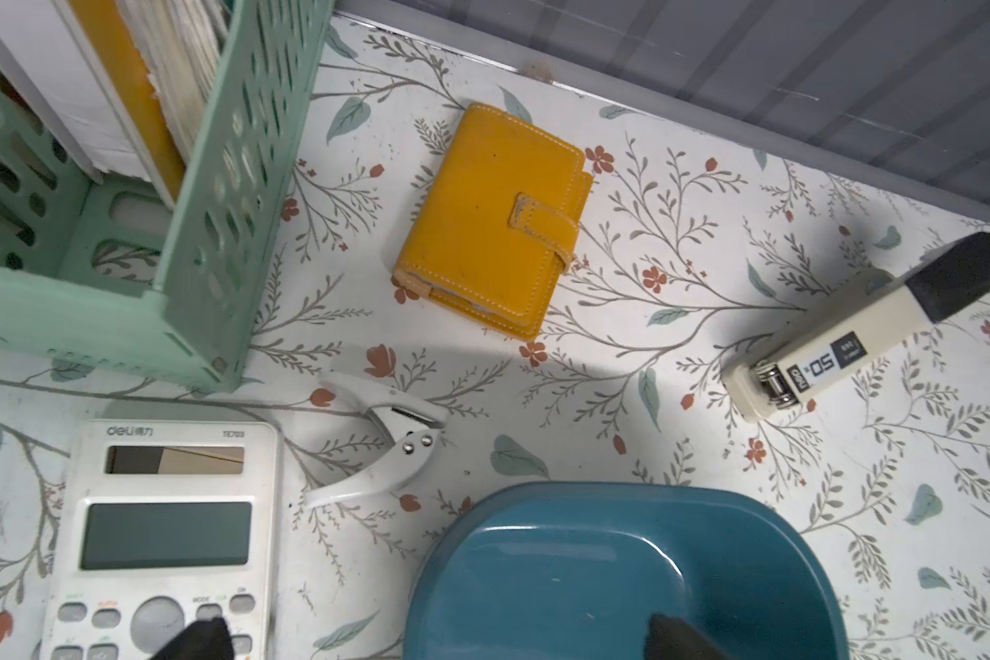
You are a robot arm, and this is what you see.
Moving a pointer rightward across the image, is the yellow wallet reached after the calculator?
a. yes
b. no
a

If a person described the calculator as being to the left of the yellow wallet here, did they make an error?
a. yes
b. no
b

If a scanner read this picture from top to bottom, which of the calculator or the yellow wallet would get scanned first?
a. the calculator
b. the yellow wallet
b

